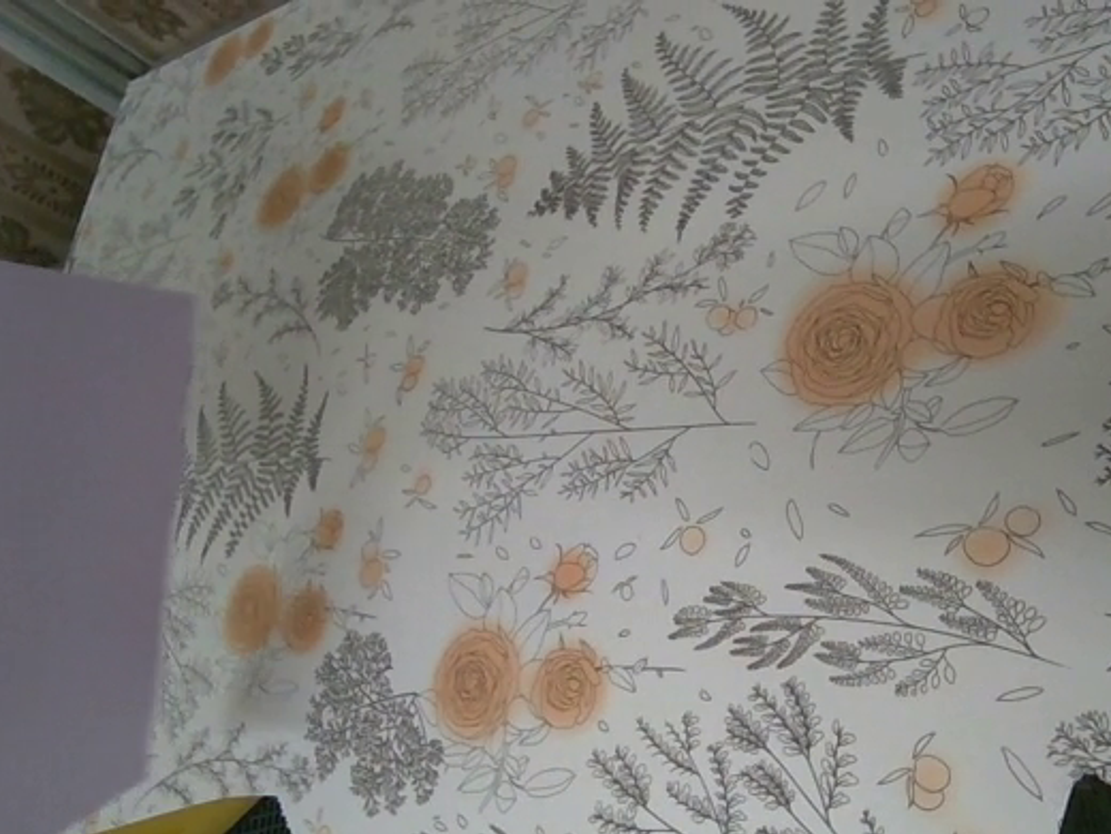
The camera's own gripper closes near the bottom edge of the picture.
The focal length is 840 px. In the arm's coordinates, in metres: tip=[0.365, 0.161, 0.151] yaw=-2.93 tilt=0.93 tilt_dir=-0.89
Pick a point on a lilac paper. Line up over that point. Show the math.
Lilac paper: pixel (84, 629)
Going straight down, the gripper lands at: (969, 821)
Error right in the picture ≈ -0.257 m
Error up in the picture ≈ 0.062 m
Picture right, in the arm's axes = (cos(yaw), sin(yaw)) = (cos(-2.93), sin(-2.93)) = (-0.978, -0.210)
Picture up, in the arm's axes = (-sin(yaw), cos(yaw)) = (0.210, -0.978)
Move = error right · picture right + error up · picture up = -0.257 · (-0.978, -0.210) + 0.062 · (0.210, -0.978) = (0.264, -0.007) m
New position = tip + move = (0.365, 0.161) + (0.264, -0.007) = (0.629, 0.154) m
Length of the move = √(0.264² + (-0.007)²) = 0.264 m
Lined up already (within 0.02 m)? 0.264 ≥ 0.02, so no
